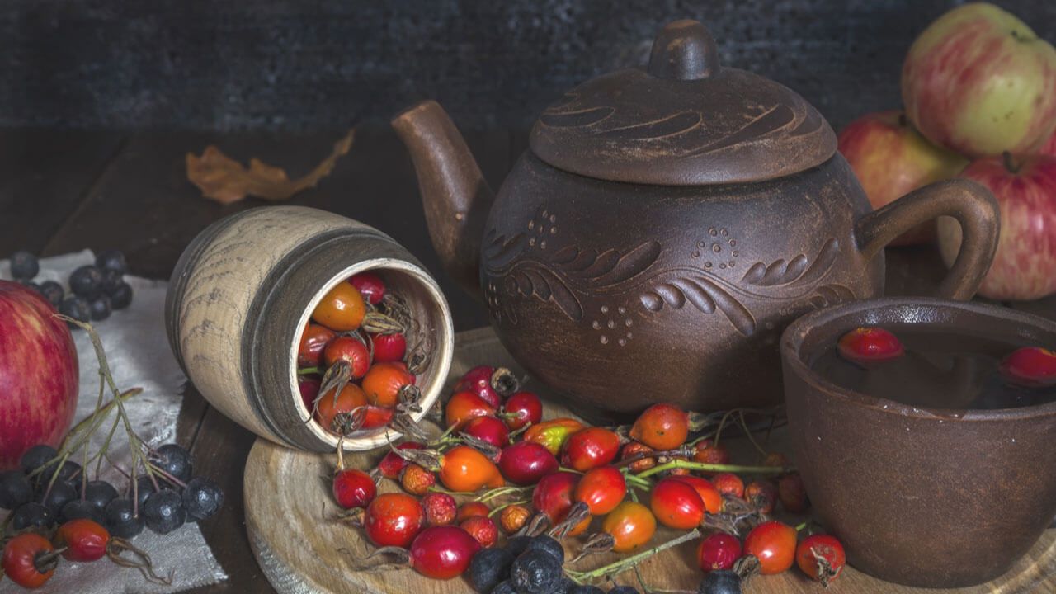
Q1. Tell me the distance between the camera and the pile of rosehips @ [577, 492]. (in millimeters) No need to be exact. Reply in plain English.
A1. The depth of the pile of rosehips @ [577, 492] is 638 mm.

Q2. Is the gap between the camera and the clay teapot smaller than 1600 mm? Answer yes or no.
A2. yes

Q3. What's the distance from my viewpoint to pixel [926, 151]? (in millimeters) No need to be exact. Reply in plain English.
A3. The distance between the lens and pixel [926, 151] is 937 mm.

Q4. Tell me the distance between the camera and the teapot lid. (in millimeters) No need to be exact. Reply in plain English.
A4. The teapot lid has a depth from the camera of 653 mm.

Q5. How far does pixel [57, 505] lie from the point of view of this shot? (in millimeters) No need to be exact. Reply in plain English.
A5. The depth of pixel [57, 505] is 670 mm.

Q6. What is the distance between the clay teapot @ [671, 232] and the pile of rosehips @ [577, 492], measured point to point? (in millimeters) No need to be exact. Reply in plain English.
A6. The direct distance between the clay teapot @ [671, 232] and the pile of rosehips @ [577, 492] works out to 100 mm.

Q7. Tell me how far into the scene pixel [551, 503] sits, measured from the camera. (in millimeters) No need to be exact. Reply in plain English.
A7. The estimated depth of pixel [551, 503] from the camera is 642 mm.

Q8. Camera-to-pixel [646, 445] range? (in millimeters) No need to be exact. Reply in plain English.
A8. Seen from the camera, pixel [646, 445] lies at a depth of 673 mm.

